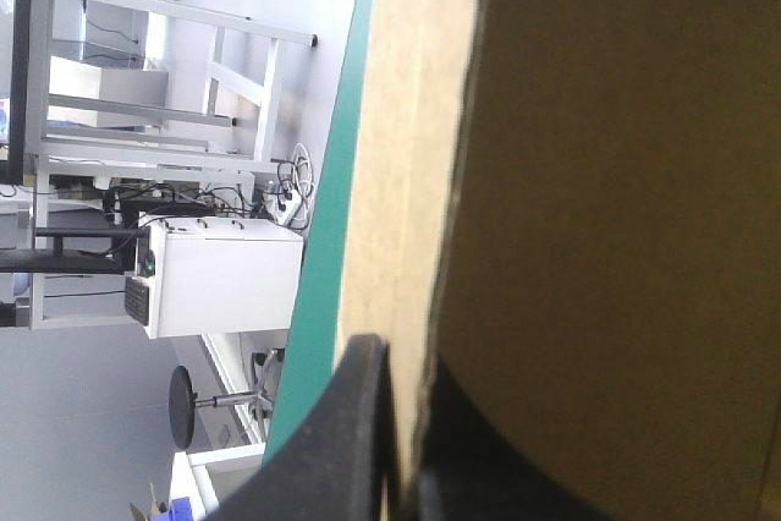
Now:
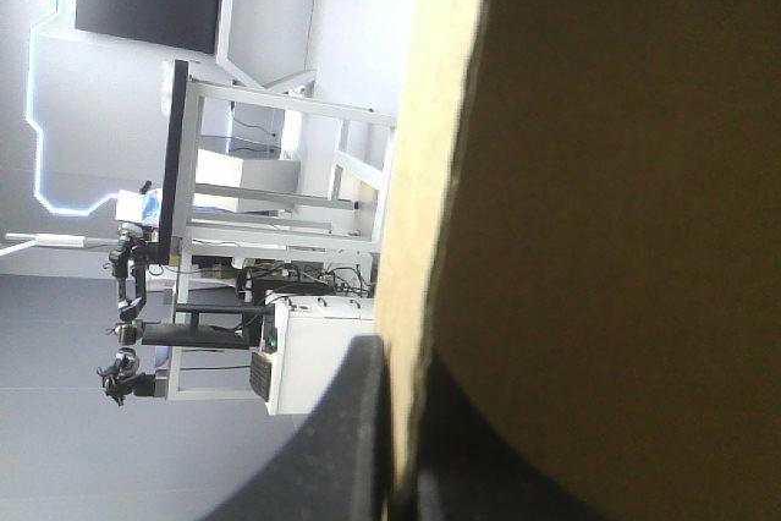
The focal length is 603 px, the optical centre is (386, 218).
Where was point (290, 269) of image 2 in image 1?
[163, 190]
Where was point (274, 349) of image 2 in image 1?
[151, 272]
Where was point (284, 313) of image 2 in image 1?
[160, 236]
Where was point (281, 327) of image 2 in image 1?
[158, 250]
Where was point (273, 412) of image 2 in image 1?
[153, 336]
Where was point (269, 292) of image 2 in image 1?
[142, 214]
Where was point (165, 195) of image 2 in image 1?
[14, 107]
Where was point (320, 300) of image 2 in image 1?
[200, 221]
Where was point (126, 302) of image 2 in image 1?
out of view
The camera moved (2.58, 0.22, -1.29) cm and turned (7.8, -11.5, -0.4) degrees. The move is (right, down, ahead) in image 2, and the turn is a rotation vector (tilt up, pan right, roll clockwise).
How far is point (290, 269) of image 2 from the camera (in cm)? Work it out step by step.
Same point in image 1: (163, 190)
Lens distortion: small
Corrected for the turn = (163, 190) rotated by (-7.8, 11.5, 0.4) degrees = (292, 271)
Parallax in x = 292 - 290 = 2 px, too small to triangulate
Depth by eye ≈ 325.0 cm
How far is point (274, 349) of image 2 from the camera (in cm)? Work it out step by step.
Same point in image 1: (151, 272)
Lens distortion: small
Corrected for the turn = (151, 272) rotated by (-7.8, 11.5, 0.4) degrees = (278, 350)
Parallax in x = 278 - 274 = 4 px, too small to triangulate
Depth by eye ≈ 258.8 cm
